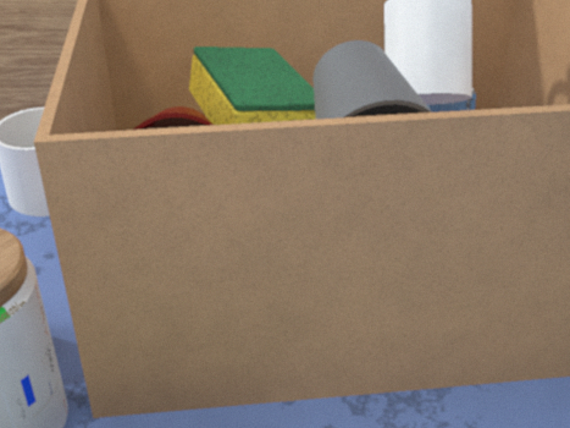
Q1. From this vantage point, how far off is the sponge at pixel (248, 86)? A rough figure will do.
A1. Roughly 0.52 meters.

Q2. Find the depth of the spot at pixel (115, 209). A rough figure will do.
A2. I'd say 0.39 meters.

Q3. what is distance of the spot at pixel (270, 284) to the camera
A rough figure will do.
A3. The camera is 0.44 meters from the spot at pixel (270, 284).

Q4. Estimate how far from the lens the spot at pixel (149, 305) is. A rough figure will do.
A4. About 0.43 meters.

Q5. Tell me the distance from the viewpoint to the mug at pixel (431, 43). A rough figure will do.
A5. It's 0.52 meters away.

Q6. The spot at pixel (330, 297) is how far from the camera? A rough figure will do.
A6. 0.45 meters or so.

